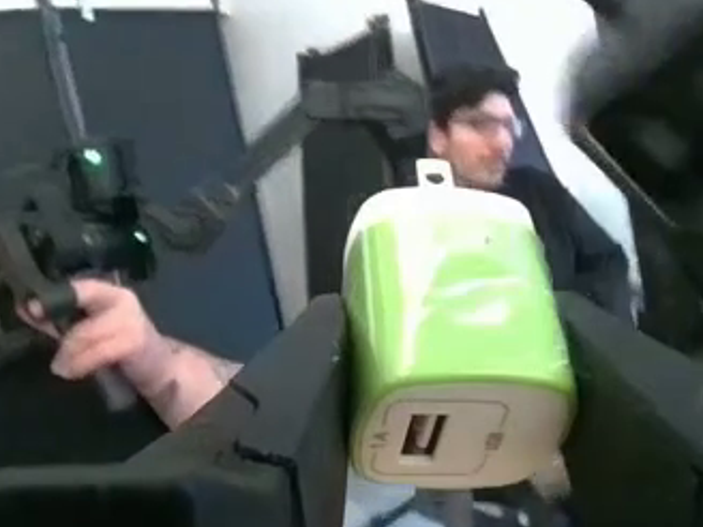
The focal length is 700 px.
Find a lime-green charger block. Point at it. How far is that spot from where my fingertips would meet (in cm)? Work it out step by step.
Where the fingertips would meet: at (460, 324), depth ≈ 10.9 cm
Lime-green charger block: at (459, 330), depth ≈ 8.7 cm
Forward = object depth − fingertip depth = 8.7 − 10.9 = -2.2 cm
Right of the fingertips ≈ -0.2 cm
Down from the fingertips ≈ -0.3 cm
Distance = √(forward² + right² + down²) = √((-2.2)² + (-0.2)² + (-0.3)²) = 2.2 cm
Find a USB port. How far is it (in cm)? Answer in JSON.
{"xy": [429, 435], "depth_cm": 9.0}
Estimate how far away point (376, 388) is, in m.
0.084
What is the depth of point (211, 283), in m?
2.307
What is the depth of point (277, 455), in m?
0.061
